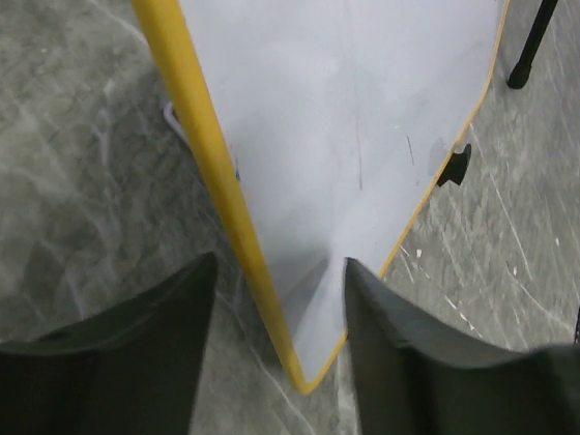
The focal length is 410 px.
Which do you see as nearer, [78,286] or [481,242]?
[78,286]

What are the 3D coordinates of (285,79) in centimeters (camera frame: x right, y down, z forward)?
(-0.1, -3.2, 9.5)

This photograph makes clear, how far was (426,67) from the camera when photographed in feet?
0.605

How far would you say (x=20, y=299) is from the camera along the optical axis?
0.159 m

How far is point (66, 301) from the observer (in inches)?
6.60

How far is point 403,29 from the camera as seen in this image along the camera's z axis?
0.146m

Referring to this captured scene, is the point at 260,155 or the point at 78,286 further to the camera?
the point at 78,286

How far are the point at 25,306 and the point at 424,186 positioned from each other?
8.86 inches

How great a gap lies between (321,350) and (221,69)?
150 millimetres

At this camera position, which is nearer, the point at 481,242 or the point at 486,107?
the point at 481,242

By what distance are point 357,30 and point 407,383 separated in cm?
9.7

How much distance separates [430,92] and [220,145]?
155mm

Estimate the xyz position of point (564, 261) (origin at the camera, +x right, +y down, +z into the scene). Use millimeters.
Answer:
(309, 50, 446)

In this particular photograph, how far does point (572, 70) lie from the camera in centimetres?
55.2

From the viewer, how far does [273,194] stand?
0.108 metres

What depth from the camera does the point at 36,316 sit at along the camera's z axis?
16.1 centimetres

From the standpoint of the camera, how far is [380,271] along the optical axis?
0.776ft
